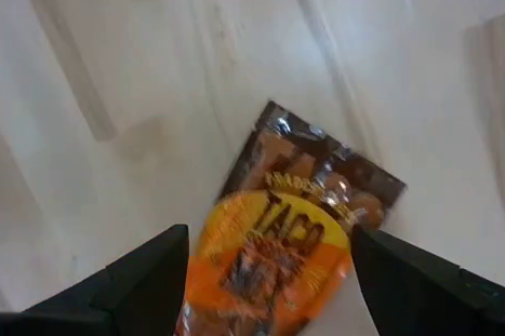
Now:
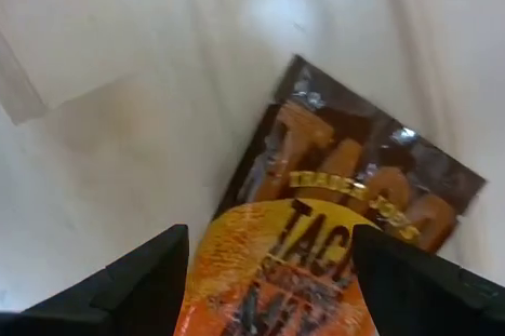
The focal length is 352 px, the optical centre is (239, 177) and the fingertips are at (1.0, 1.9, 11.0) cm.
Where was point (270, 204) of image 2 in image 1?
[253, 195]
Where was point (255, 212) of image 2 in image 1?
[243, 200]
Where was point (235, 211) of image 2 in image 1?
[230, 199]
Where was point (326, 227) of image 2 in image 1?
[291, 213]
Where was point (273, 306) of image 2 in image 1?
[255, 267]
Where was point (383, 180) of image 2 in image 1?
[331, 182]
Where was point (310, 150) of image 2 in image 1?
[279, 160]
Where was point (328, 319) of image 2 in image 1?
[294, 280]
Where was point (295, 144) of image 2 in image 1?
[269, 155]
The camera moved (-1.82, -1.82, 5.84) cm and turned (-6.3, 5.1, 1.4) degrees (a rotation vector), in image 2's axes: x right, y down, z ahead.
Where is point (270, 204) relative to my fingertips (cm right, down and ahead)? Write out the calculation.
Match in image 1: (253, 195)
Lens distortion: small
Without the rotation = (253, 195) rotated by (6.3, -5.1, -1.4) degrees = (222, 156)
Parallax in x = 222 - 270 = -48 px
Pixels from centre = 222 - 239 = -17 px
Depth = (focal length × move right - pixels from centre × move ahead) / parallax = (352 × (-1.82) - (-17) × 5.84) / (-48) = (-640.64 - (-99.28)) / (-48) = -541.36 / (-48) = 11.3 cm
Right of the camera = (x - centre x) × depth / focal length = (270 - 239) × 11.3 / 352 = 1.0 cm
Down from the camera = (y - centre y) × depth / focal length = (204 - 177) × 11.3 / 352 = 0.9 cm
From the fingertips = (right, down, depth) - fingertips = (1.0, 0.9, 11.3) - (1.0, 1.9, 11.0) = (0.0, -1.0, 0.3) cm
Between the fingers? maybe
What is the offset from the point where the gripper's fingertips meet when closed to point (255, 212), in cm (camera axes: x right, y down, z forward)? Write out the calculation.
Match in image 1: (243, 200)
Lens distortion: small
Without the rotation = (243, 200) rotated by (6.3, -5.1, -1.4) degrees = (212, 162)
Parallax in y = 162 - 212 = -50 px
Pixels from centre = 162 - 177 = -15 px
Depth = (focal length × move down - pixels from centre × move ahead) / parallax = (352 × (-1.82) - (-15) × 5.84) / (-50) = (-640.64 - (-87.6)) / (-50) = -553.04 / (-50) = 11.1 cm
Right of the camera = (x - centre x) × depth / focal length = (255 - 239) × 11.1 / 352 = 0.5 cm
Down from the camera = (y - centre y) × depth / focal length = (212 - 177) × 11.1 / 352 = 1.1 cm
From the fingertips = (right, down, depth) - fingertips = (0.5, 1.1, 11.1) - (1.0, 1.9, 11.0) = (-0.5, -0.8, 0.1) cm
Between the fingers? yes
